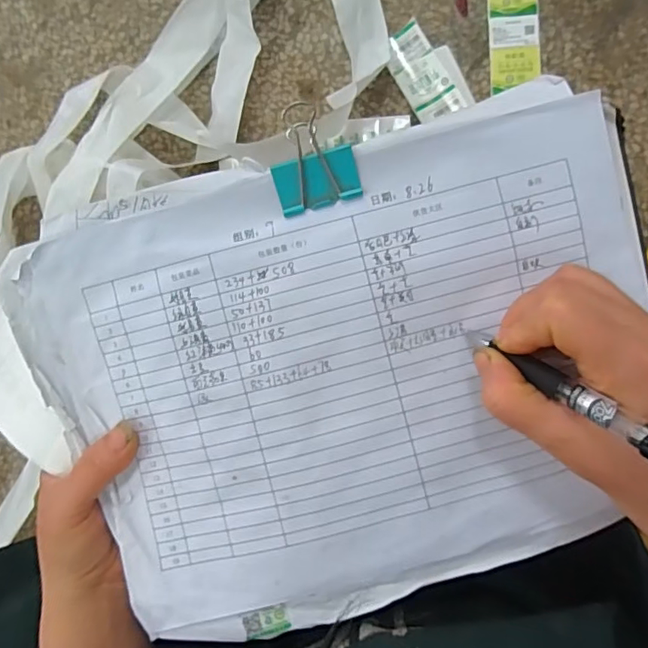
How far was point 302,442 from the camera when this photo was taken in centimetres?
27.5

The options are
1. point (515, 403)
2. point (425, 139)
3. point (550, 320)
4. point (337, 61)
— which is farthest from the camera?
point (337, 61)

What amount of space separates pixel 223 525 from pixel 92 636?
0.317 feet

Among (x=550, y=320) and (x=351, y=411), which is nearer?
(x=550, y=320)

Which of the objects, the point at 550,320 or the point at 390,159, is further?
the point at 390,159

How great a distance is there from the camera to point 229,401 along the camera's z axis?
0.274 meters

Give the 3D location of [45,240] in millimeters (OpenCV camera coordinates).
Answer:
(-141, -43, 266)

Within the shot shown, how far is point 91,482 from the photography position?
0.918 ft

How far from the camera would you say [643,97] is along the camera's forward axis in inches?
25.13

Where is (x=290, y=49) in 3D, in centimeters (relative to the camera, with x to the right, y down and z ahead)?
(-4.6, -37.7, 69.7)

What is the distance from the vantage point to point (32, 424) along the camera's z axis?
0.295 metres

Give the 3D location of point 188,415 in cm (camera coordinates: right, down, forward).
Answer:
(-7.0, 4.6, 27.8)

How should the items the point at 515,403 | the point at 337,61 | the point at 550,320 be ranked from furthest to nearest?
the point at 337,61
the point at 515,403
the point at 550,320

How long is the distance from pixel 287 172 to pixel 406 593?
223 millimetres

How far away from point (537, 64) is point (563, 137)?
1.587ft

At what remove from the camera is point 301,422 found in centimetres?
27.4

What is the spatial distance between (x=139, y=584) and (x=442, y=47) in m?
0.671

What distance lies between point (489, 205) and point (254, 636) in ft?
0.825

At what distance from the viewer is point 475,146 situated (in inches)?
10.08

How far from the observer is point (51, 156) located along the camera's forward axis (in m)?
0.690

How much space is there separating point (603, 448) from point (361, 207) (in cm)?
15.2

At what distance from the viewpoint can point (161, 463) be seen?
11.28 inches

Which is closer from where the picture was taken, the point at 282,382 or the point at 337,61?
the point at 282,382
